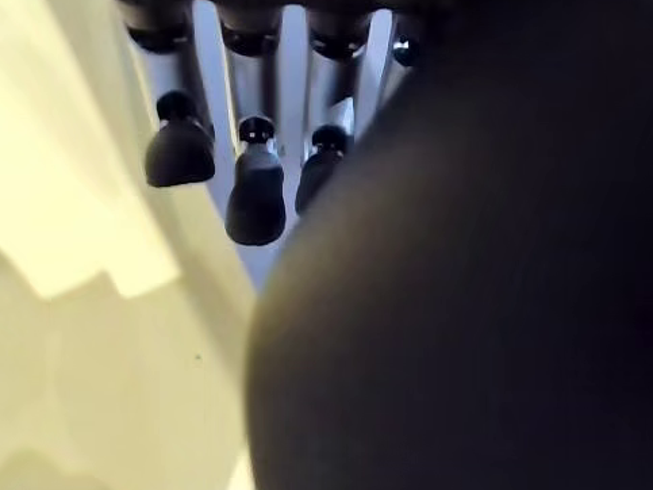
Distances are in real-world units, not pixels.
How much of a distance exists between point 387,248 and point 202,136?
0.073 metres

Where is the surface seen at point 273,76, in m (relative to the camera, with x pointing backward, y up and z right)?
(-0.101, 0.040, -0.013)

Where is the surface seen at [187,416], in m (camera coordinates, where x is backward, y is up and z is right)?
(-0.214, -0.090, -0.073)

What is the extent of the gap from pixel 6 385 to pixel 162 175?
94 mm

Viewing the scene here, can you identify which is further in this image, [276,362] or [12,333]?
[12,333]

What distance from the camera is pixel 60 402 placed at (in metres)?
0.150

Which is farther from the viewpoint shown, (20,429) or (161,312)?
(161,312)

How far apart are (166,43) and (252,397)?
80 millimetres

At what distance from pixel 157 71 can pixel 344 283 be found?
7.5cm

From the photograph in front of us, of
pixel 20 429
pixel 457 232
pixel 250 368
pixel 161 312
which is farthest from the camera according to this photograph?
pixel 161 312

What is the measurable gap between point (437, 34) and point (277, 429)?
65 millimetres

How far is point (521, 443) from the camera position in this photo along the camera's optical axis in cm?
4.6

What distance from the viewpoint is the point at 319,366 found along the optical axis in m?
0.070

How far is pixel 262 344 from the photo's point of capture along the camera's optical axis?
7.2 cm

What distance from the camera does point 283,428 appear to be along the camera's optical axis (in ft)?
0.228

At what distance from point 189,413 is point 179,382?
1.7 cm

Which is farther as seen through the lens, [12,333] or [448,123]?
[12,333]

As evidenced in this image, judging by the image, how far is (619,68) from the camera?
0.141 ft

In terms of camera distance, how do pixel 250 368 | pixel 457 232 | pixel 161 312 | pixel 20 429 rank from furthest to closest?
pixel 161 312 > pixel 20 429 > pixel 250 368 > pixel 457 232

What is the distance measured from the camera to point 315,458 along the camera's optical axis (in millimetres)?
68

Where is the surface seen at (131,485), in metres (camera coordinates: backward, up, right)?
(-0.163, -0.097, -0.079)

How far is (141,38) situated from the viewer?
9.4 cm

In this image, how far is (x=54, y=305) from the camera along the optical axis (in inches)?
6.56
